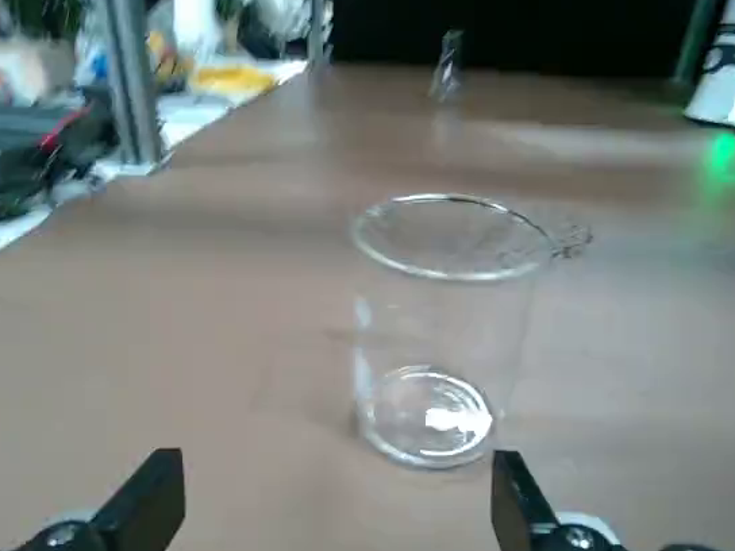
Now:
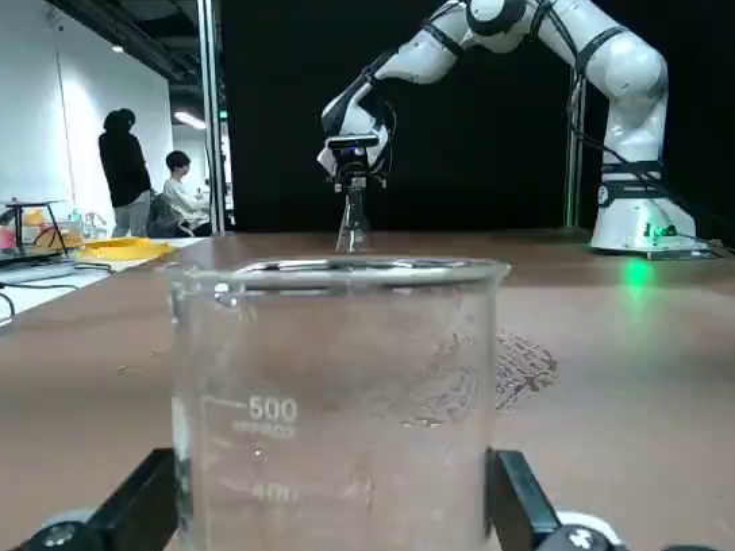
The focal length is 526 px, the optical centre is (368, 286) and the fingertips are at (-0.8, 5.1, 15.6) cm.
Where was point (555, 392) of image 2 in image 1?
[584, 261]
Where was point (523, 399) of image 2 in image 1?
[556, 263]
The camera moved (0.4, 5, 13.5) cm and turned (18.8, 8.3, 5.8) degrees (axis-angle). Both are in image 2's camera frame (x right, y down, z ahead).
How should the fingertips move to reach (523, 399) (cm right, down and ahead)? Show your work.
Same point in image 1: (556, 263)
Lens distortion: small
Corrected for the turn = (556, 263) rotated by (-18.8, -8.3, -5.8) degrees = (484, 422)
Disparity in x = 484 - 523 = -39 px
Pixels from centre = 484 - 368 = 116 px
Depth = (focal length · move right - pixels from centre · move ahead) / disparity = (526 · 0.4 - 116 · 13.5) / (-39) = (210.4 - 1566) / (-39) = -1355.6 / (-39) = 34.8 cm
Right of the camera = (x - centre x) · depth / focal length = (523 - 368) · 34.8 / 526 = 10.3 cm
Down from the camera = (y - centre y) · depth / focal length = (399 - 286) · 34.8 / 526 = 7.5 cm
Offset = (right, down, depth) - fingertips = (10.3, 7.5, 34.8) - (-0.8, 5.1, 15.6) = (11.1, 2.4, 19.2) cm
Between the fingers? no
